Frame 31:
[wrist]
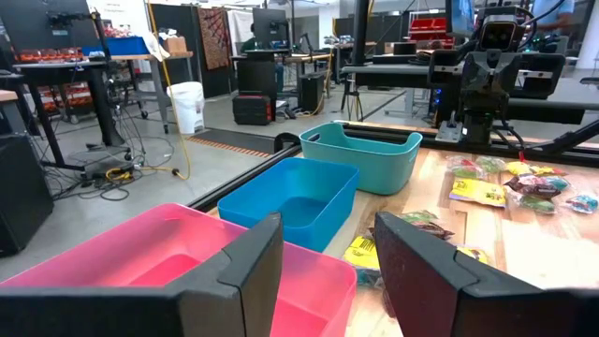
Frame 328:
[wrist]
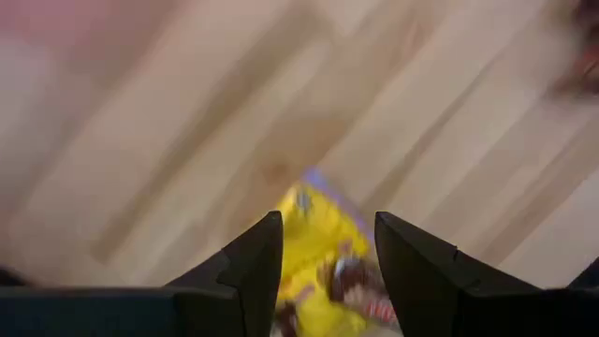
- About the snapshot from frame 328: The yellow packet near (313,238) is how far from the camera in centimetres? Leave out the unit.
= 22.6
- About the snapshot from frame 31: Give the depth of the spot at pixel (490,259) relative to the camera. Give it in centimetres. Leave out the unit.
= 35.0
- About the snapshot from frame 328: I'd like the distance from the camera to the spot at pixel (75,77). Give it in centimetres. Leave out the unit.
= 19.4
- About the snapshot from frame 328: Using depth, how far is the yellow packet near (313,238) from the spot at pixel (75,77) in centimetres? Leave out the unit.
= 19.3
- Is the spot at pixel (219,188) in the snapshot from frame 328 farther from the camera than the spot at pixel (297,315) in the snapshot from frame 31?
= no
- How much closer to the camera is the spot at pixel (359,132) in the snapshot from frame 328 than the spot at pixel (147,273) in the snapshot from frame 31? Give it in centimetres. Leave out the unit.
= 13.3
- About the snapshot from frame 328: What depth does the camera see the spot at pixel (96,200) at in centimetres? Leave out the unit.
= 21.3
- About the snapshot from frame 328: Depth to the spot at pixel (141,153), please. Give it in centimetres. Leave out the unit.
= 20.8
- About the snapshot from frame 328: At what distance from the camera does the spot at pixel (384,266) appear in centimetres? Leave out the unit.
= 9.6
